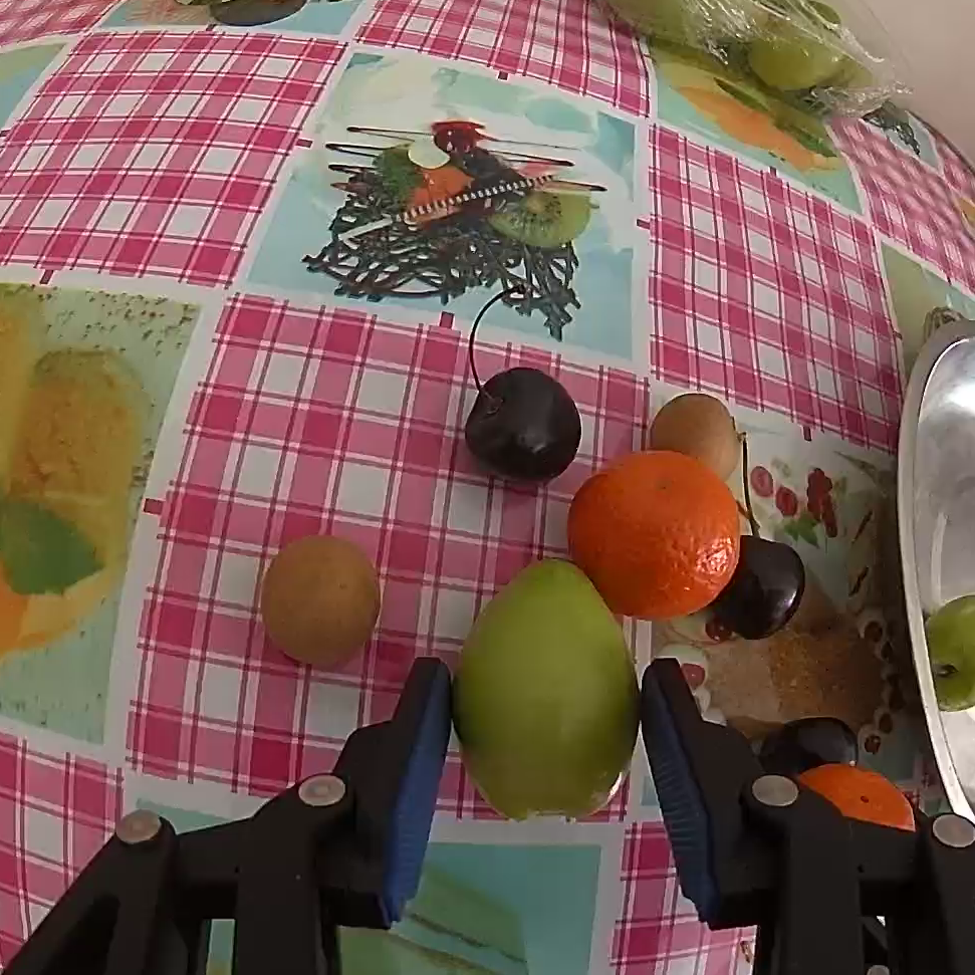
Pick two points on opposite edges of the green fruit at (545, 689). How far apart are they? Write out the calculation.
Physical size: about 5.2 cm
Endpoints: (545, 560), (545, 813)
Size in pixels = 813 - 560 = 253 px
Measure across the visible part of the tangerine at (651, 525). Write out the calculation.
Physical size: about 3.9 cm
Endpoints: (608, 468), (710, 602)
Size in pixels = sqrt((710 - 608)^2 + (602 - 468)^2) = 168 px
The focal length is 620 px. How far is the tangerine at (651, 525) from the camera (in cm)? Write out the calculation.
Distance from the camera = focal length * physical size / size in pixels = 620 * 3.9 / 168 = 14.4 cm
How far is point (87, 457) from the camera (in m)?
0.123
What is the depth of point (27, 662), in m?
0.106
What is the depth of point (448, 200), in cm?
17.4
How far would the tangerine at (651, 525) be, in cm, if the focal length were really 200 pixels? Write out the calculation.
Distance from the camera = focal length * physical size / size in pixels = 200 * 3.9 / 168 = 4.6 cm
